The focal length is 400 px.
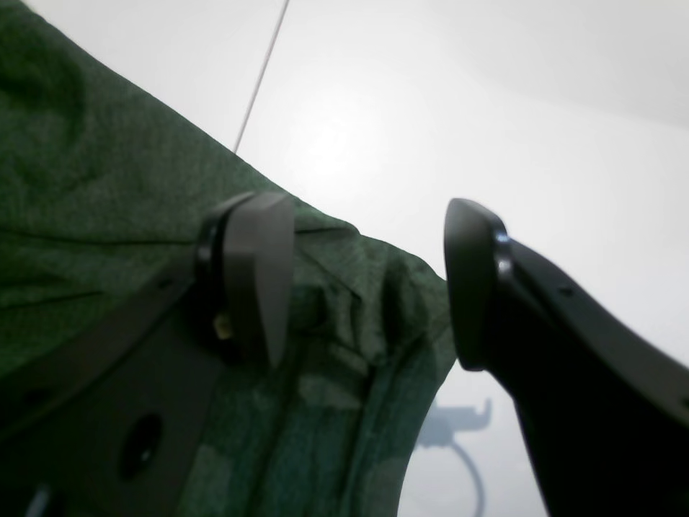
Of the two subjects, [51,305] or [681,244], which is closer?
[51,305]

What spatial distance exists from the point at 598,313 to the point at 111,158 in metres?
0.17

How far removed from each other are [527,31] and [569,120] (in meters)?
0.05

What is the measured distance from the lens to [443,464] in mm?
200

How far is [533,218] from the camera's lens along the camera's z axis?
0.19 m

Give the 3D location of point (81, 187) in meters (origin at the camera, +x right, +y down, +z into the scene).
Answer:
(-0.098, -0.027, 0.152)

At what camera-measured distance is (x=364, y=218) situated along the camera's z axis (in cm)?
18.6

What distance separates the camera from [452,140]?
0.19m

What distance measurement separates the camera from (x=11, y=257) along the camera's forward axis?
0.15 meters

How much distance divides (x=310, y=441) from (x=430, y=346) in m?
0.07

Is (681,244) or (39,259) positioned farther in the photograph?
(681,244)

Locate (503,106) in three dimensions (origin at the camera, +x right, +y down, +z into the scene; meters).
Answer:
(0.077, -0.073, 0.187)

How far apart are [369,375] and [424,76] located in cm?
13.8

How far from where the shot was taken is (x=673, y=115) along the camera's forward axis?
19.6 cm

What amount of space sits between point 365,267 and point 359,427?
0.07m

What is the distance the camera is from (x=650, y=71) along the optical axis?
0.19 metres

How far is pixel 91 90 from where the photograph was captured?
15.0 cm

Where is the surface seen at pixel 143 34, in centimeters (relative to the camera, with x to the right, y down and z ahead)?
(-8.5, -9.5, 17.1)

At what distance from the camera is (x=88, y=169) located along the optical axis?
0.15m

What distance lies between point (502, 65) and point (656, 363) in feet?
0.56
